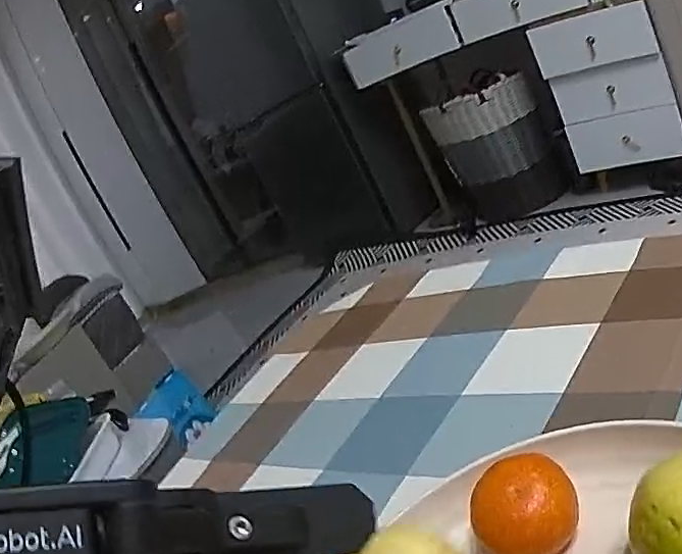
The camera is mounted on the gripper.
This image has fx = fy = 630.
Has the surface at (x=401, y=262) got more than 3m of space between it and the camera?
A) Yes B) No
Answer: B
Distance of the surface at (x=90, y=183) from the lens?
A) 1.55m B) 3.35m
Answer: B
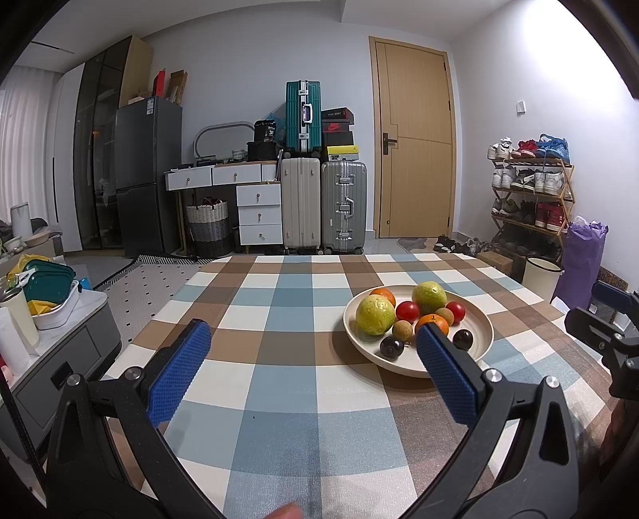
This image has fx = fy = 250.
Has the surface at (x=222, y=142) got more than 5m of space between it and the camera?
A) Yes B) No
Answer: B
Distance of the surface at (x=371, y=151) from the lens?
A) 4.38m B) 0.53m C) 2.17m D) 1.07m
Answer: C
